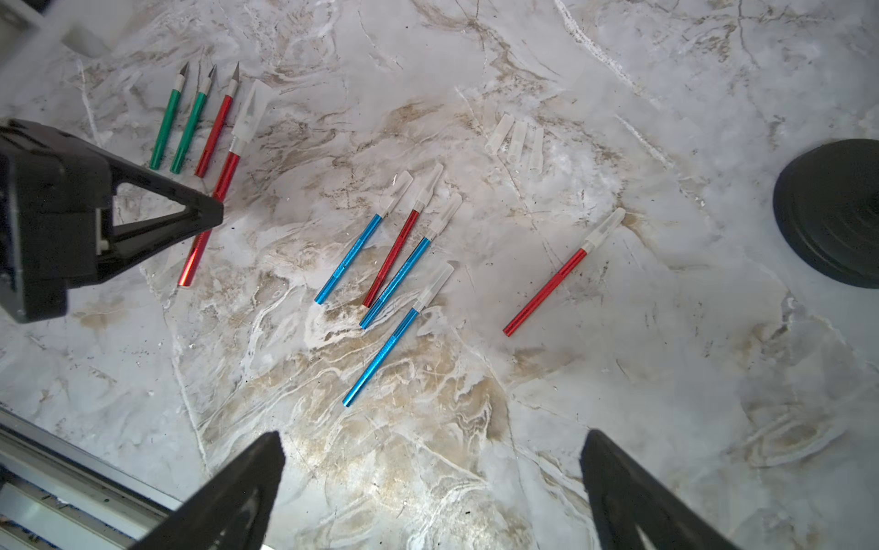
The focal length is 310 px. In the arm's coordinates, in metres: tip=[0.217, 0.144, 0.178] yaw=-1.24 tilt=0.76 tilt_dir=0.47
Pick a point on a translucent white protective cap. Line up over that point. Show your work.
Translucent white protective cap: at (450, 209)
Where the gripper would land: (461, 400)
Error right in the picture ≈ -0.007 m
Error up in the picture ≈ 0.155 m
Picture right, in the arm's axes = (cos(yaw), sin(yaw)) = (cos(-1.24), sin(-1.24)) = (0.325, -0.946)
Picture up, in the arm's axes = (-sin(yaw), cos(yaw)) = (0.946, 0.325)
Move = error right × picture right + error up × picture up = -0.007 × (0.325, -0.946) + 0.155 × (0.946, 0.325) = (0.144, 0.057) m
New position = tip + move = (0.217, 0.144) + (0.144, 0.057) = (0.361, 0.201) m
Length of the move = √(0.144² + 0.057²) = 0.155 m
Lined up already (within 0.02 m)? 0.155 ≥ 0.02, so no
